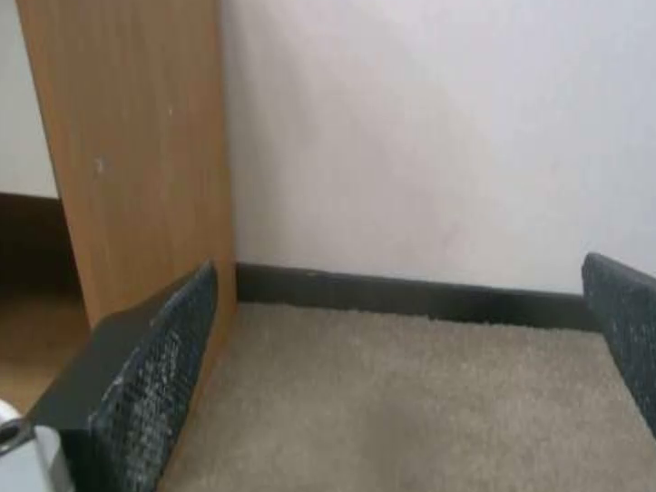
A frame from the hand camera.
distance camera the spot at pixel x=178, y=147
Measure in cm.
50.5
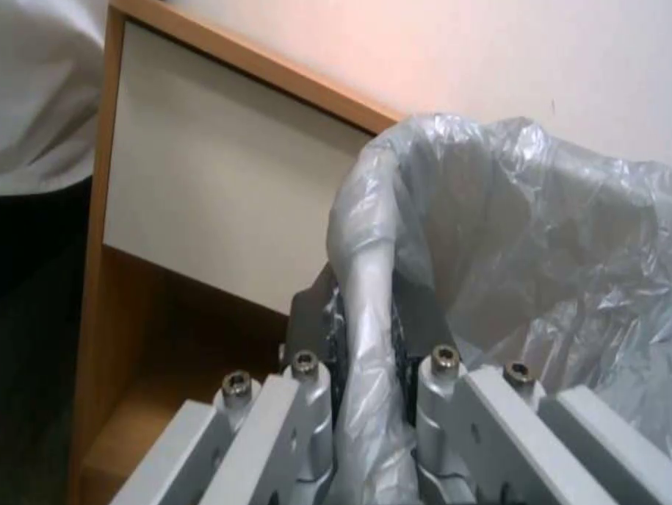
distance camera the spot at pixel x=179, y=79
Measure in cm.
28.4
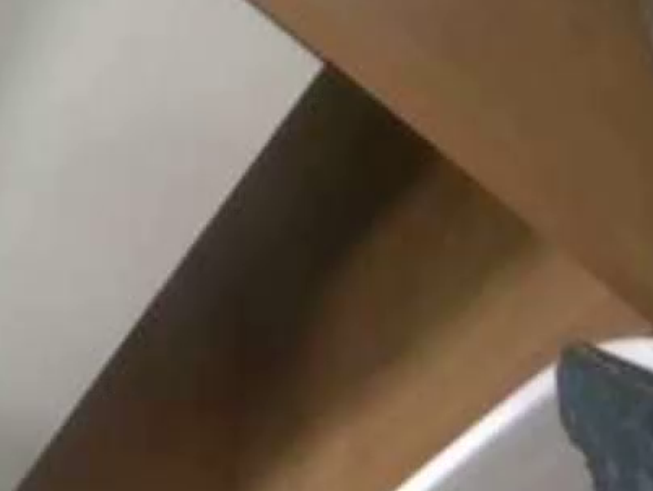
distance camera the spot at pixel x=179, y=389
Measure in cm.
72.0
